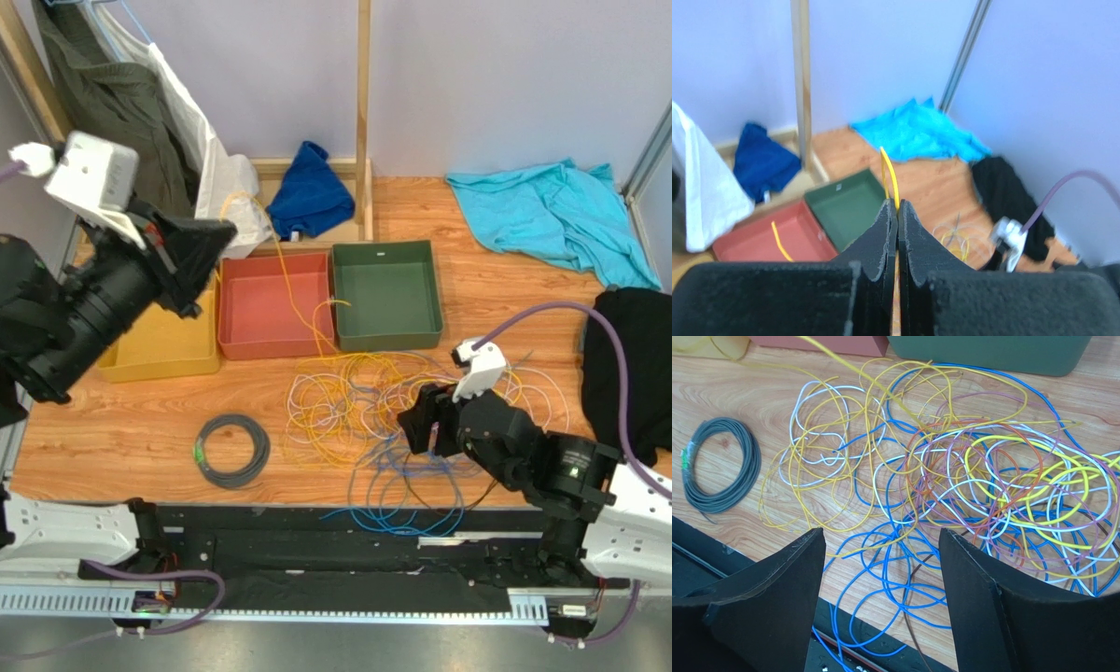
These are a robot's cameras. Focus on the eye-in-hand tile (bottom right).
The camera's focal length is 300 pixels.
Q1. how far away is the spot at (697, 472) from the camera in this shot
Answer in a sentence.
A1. The spot at (697, 472) has a depth from the camera of 15.1 inches.

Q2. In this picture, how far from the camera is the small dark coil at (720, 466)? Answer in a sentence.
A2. The picture puts the small dark coil at (720, 466) at a depth of 14.7 inches.

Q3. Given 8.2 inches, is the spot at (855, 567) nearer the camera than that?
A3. nope

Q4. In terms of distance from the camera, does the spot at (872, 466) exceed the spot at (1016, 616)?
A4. yep

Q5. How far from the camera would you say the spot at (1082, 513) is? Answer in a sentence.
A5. From the lens, the spot at (1082, 513) is about 10.0 inches away.

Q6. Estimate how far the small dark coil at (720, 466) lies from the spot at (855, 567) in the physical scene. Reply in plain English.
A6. Straight-line distance, the spot at (855, 567) to the small dark coil at (720, 466): 9.0 inches.

